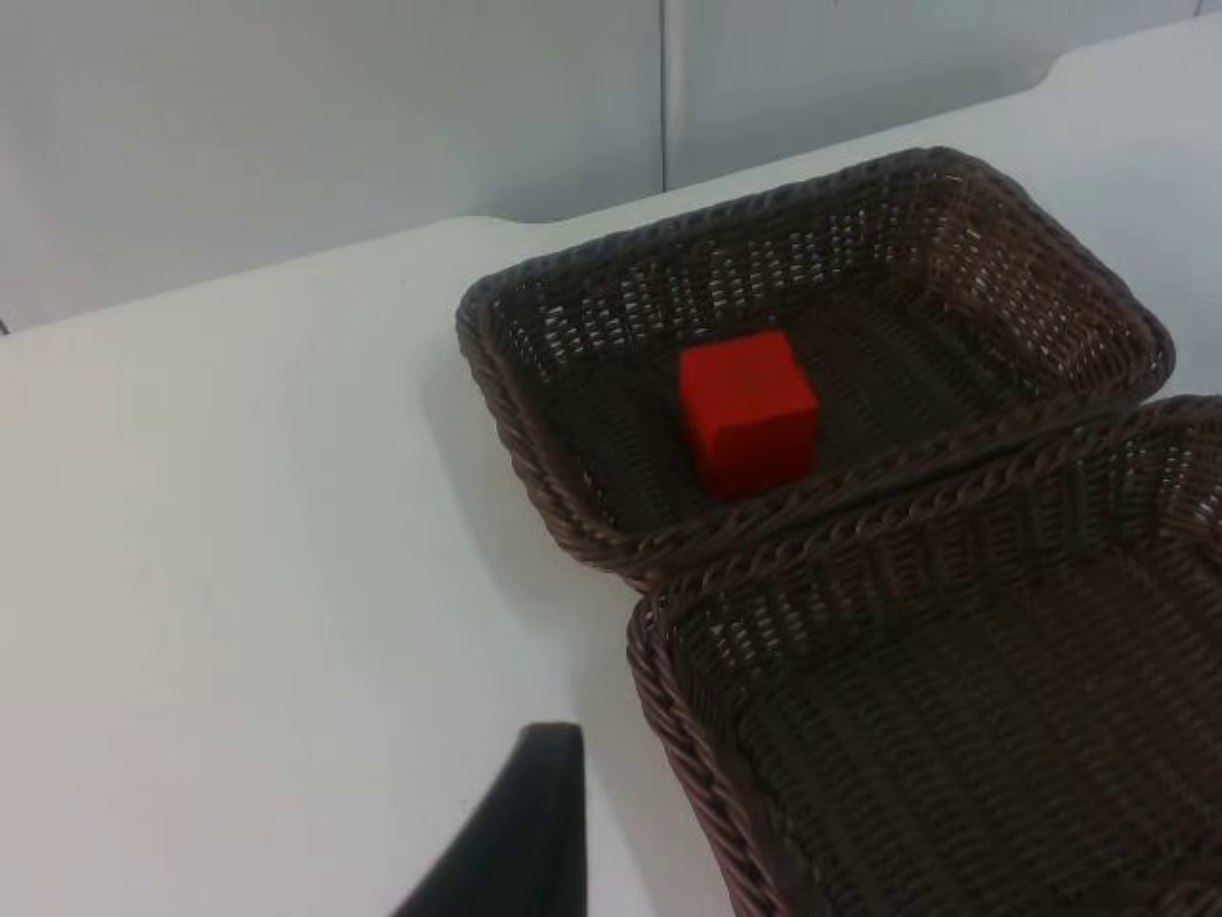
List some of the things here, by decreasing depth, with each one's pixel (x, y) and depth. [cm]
- brown wicker basket: [938, 318], 61.3 cm
- red cube: [751, 411], 50.5 cm
- brown wicker basket: [995, 690], 47.8 cm

